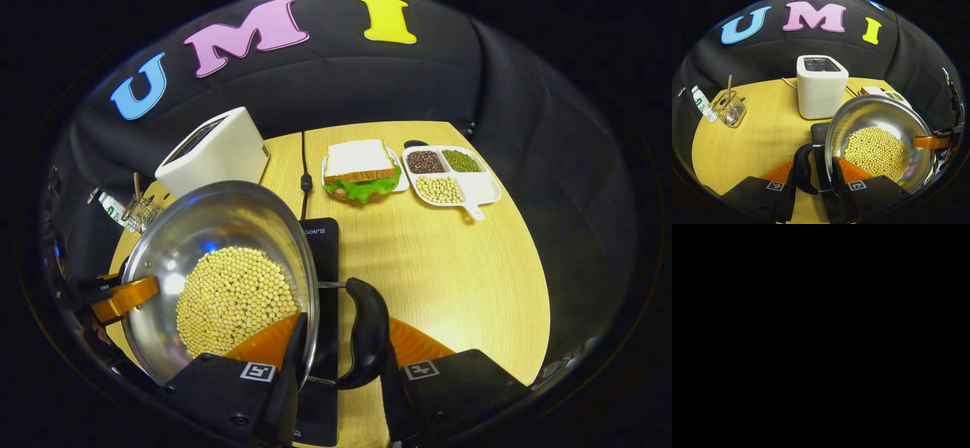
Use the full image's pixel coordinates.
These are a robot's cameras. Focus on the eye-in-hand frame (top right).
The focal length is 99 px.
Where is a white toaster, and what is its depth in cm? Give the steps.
Location: (821, 88)
Edge pixels: (797, 87), (846, 87)
Span in pixels = 846 − 797 = 49 px
Physical span ≈ 11.7 cm
Distance from the camera = focal length × physical span ÷ span in pixels = 99 × 11.7 ÷ 49 = 23.6 cm
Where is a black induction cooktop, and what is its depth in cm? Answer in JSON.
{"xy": [818, 132], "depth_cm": 21.6}
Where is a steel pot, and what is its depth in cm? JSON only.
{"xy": [872, 112], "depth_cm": 20.5}
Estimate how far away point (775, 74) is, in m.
0.558
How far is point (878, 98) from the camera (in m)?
0.190
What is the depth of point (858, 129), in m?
0.205
